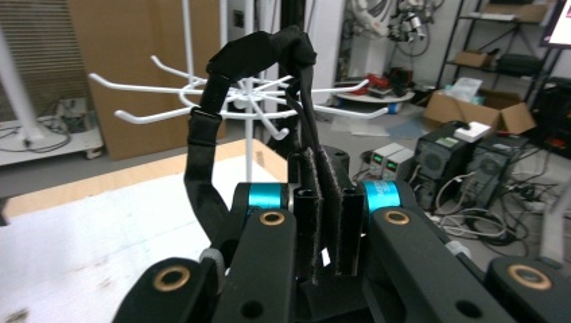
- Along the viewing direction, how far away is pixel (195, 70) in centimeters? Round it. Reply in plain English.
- The camera is 180 cm from pixel (195, 70).
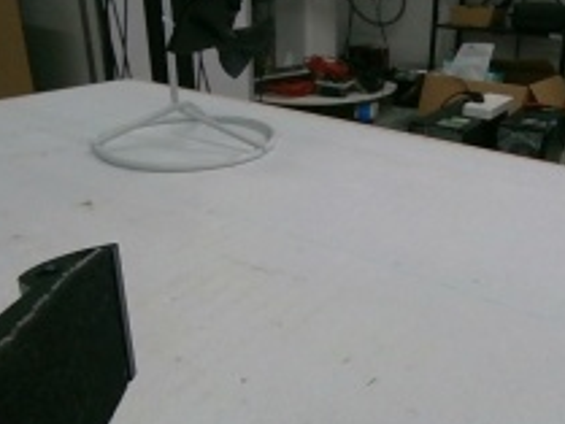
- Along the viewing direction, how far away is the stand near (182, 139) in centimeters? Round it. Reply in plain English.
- The camera is 49 cm from the stand near (182, 139).
